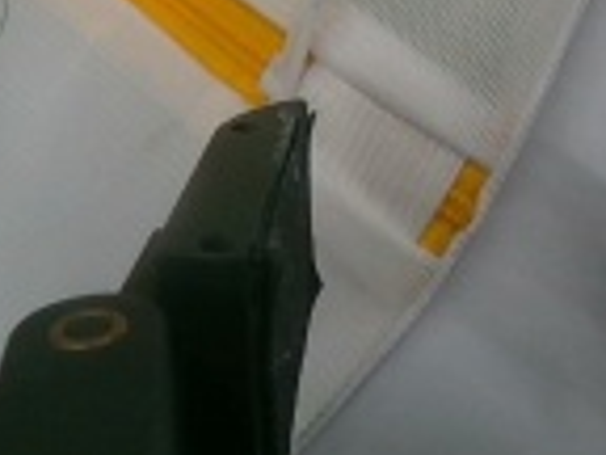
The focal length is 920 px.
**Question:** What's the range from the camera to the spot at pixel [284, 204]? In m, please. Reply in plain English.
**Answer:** In this image, the depth of the spot at pixel [284, 204] is roughly 0.081 m.

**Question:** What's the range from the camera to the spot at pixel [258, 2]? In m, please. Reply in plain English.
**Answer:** In this image, the depth of the spot at pixel [258, 2] is roughly 0.134 m.

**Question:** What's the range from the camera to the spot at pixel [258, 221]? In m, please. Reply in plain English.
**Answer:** In this image, the depth of the spot at pixel [258, 221] is roughly 0.076 m.

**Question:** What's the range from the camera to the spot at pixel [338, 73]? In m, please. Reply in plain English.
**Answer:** In this image, the depth of the spot at pixel [338, 73] is roughly 0.118 m.

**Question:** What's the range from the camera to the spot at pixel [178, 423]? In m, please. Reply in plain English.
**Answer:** In this image, the depth of the spot at pixel [178, 423] is roughly 0.065 m.

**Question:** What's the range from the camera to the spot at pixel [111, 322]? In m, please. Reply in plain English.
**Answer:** In this image, the depth of the spot at pixel [111, 322] is roughly 0.070 m.

